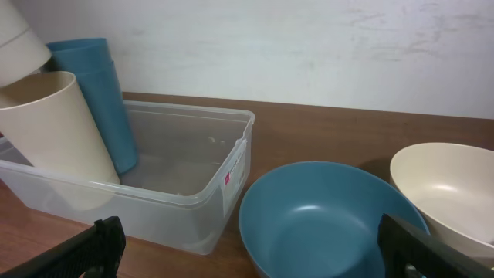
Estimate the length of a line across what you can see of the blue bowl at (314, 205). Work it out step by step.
Actual span ≈ 16.6 cm
Opposite edges: (239, 219), (423, 219)
Span in the image = 423 - 239 = 184 px
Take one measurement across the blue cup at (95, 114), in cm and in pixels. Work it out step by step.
Actual span ≈ 18.9 cm
Opposite edges: (70, 41), (113, 164)
Span in the image = √((113 - 70)² + (164 - 41)²) = 130 px
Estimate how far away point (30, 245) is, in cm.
30.3
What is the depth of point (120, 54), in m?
0.711
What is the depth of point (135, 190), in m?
0.237
